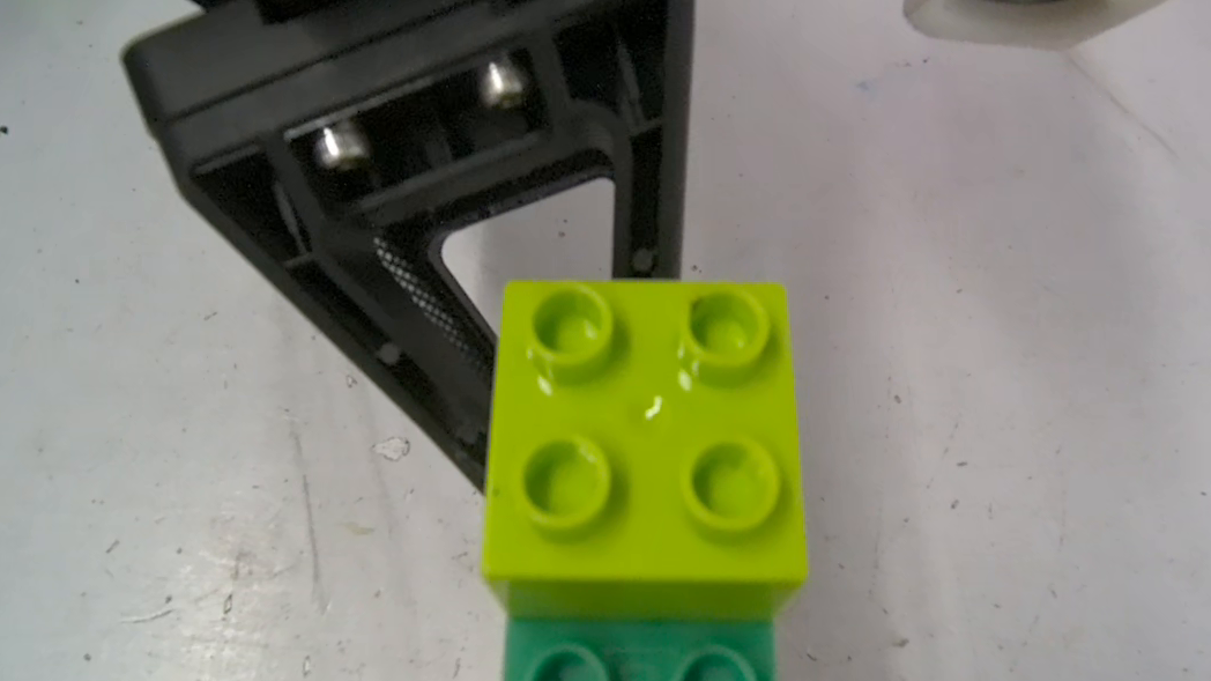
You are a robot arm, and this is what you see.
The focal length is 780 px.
Input: Planning a pinch grasp on the lime brick seen at (643, 464): how wide is it?
Output: About 3.1 cm, judging by the image.
Input: Can you tell how far the lime brick seen at (643, 464) is from the camera?
Output: I'd say 7.8 cm.
